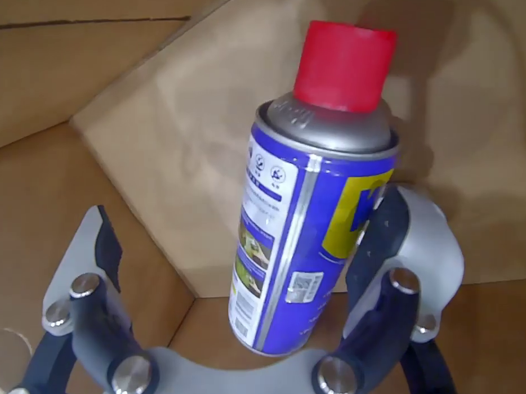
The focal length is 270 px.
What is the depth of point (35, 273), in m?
0.181
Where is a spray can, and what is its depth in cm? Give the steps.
Position in the image: (312, 222)
Opposite edges: (245, 182), (378, 199)
Size in pixels = sqrt((378 - 245)**2 + (199 - 182)**2) = 134 px
Physical size ~ 5.5 cm
Distance from the camera = focal length * physical size / size in pixels = 270 * 5.5 / 134 = 11.1 cm
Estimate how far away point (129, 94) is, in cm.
18.7
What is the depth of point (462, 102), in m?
0.123
